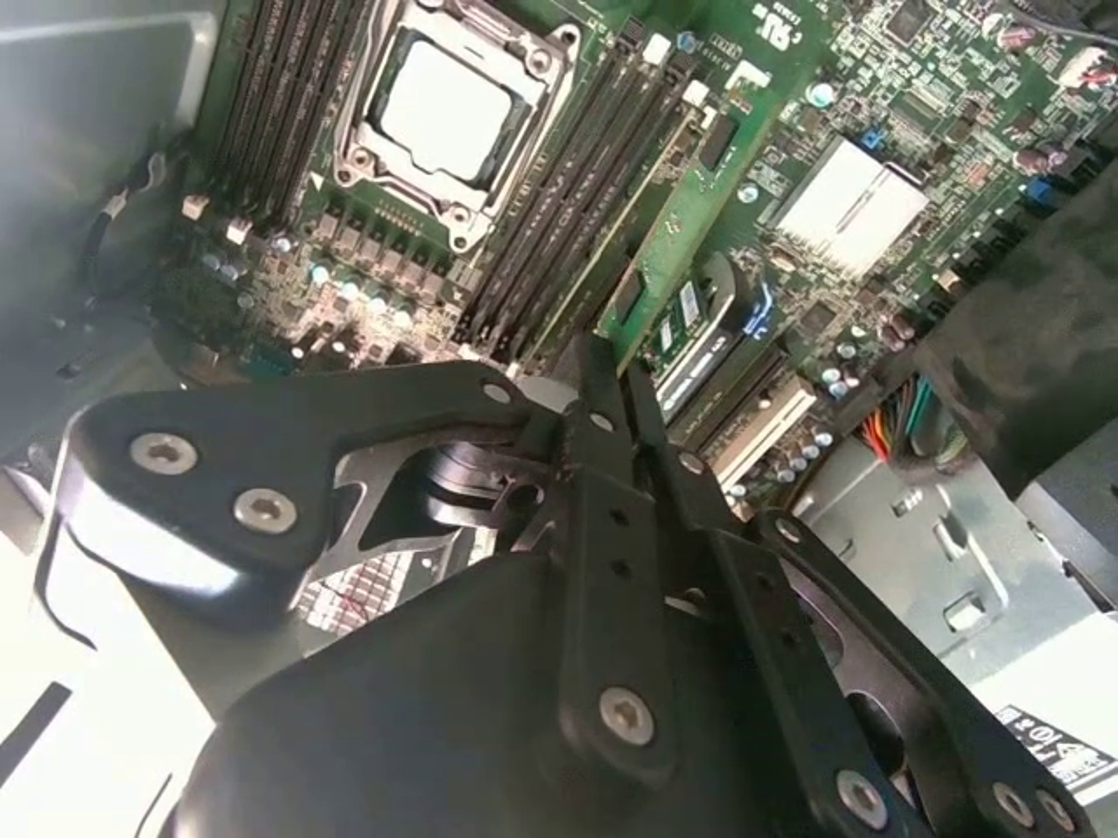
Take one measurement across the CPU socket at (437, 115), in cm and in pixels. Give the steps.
Physical size ~ 7.7 cm
Endpoints: (354, 90), (539, 146)
Apparent size = sqrt((539 - 354)**2 + (146 - 90)**2) = 193 px
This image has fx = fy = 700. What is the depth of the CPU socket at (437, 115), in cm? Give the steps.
Depth = focal length * physical size / apparent size = 700 * 7.7 / 193 = 27.9 cm
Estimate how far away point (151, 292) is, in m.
0.326
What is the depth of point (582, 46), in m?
0.261
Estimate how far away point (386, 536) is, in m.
0.107
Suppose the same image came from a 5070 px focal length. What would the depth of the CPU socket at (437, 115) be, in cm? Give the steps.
Depth = focal length * physical size / apparent size = 5070 * 7.7 / 193 = 202.3 cm
